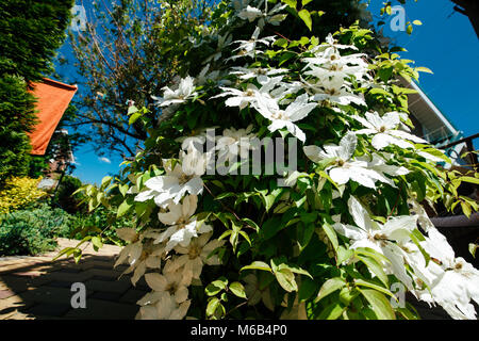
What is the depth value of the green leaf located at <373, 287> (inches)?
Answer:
12.7 inches
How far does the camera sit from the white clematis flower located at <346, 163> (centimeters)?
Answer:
42.5 centimeters
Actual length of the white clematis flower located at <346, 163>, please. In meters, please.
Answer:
0.151 meters
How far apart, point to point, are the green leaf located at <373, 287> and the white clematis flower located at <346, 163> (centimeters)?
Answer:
18.2 centimeters
